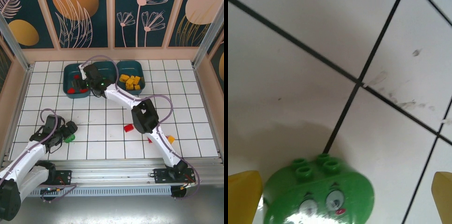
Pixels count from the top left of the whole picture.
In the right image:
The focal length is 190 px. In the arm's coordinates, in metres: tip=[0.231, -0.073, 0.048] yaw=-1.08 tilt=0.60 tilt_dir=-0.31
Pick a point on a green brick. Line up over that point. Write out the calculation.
Green brick: pixel (319, 193)
Spot straight below the gripper: (341, 175)
Error right in the image ≈ -0.014 m
Error up in the image ≈ -0.006 m
Image right, in the arm's axes = (cos(yaw), sin(yaw)) = (cos(-1.08), sin(-1.08)) = (0.471, -0.882)
Image up, in the arm's axes = (-sin(yaw), cos(yaw)) = (0.882, 0.471)
Move = error right * image right + error up * image up = -0.014 * (0.471, -0.882) + (-0.006) * (0.882, 0.471) = (-0.012, 0.010) m
Goal = tip + move = (0.231, -0.073) + (-0.012, 0.010) = (0.219, -0.063) m
Distance to move = sqrt((-0.012)^2 + 0.010^2) = 0.016 m
Lined up before moving (within 0.02 m)? 0.016 < 0.02, so yes
